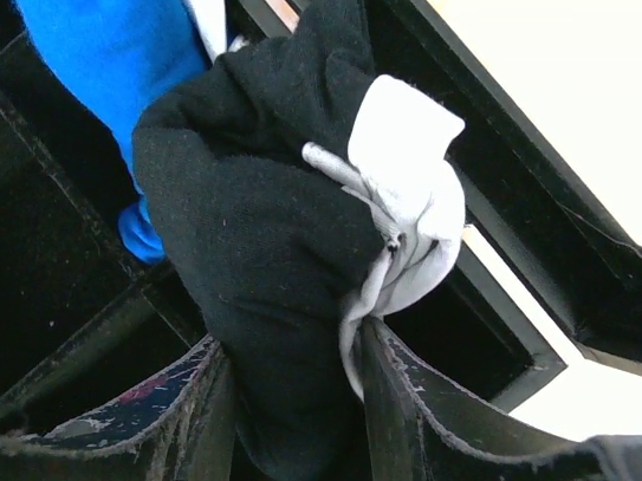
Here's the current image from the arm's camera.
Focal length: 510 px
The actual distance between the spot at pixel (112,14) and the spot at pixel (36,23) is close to 0.019 meters.
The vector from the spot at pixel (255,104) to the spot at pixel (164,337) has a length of 0.083 meters.
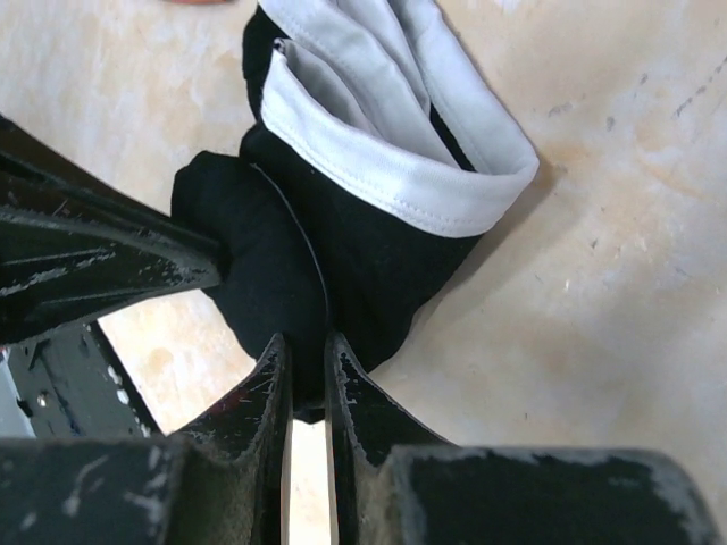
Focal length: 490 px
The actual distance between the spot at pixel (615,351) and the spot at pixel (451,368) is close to 0.046 meters.
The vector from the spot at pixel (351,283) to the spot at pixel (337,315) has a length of 0.011 meters.
